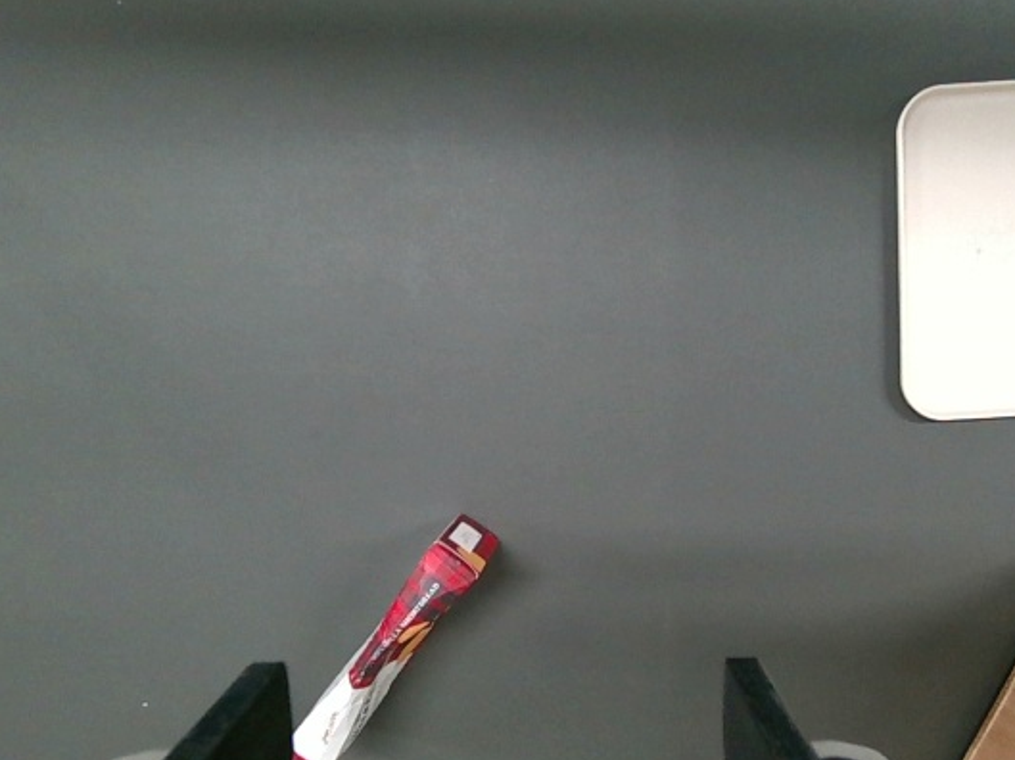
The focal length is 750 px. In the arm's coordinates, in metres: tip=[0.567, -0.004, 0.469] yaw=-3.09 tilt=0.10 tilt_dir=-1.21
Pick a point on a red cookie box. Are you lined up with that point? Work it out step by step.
Red cookie box: pixel (394, 645)
Where the gripper would land: (555, 448)
Error right in the picture ≈ -0.115 m
Error up in the picture ≈ -0.133 m
Picture right, in the arm's axes = (cos(yaw), sin(yaw)) = (cos(-3.09), sin(-3.09)) = (-0.999, -0.052)
Picture up, in the arm's axes = (-sin(yaw), cos(yaw)) = (0.052, -0.999)
Move = error right × picture right + error up × picture up = -0.115 × (-0.999, -0.052) + (-0.133) × (0.052, -0.999) = (0.108, 0.139) m
Goal = tip + move = (0.567, -0.004) + (0.108, 0.139) = (0.675, 0.135) m
Length of the move = √(0.108² + 0.139²) = 0.176 m
Lined up (within 0.02 m)? 0.176 ≥ 0.02, so no
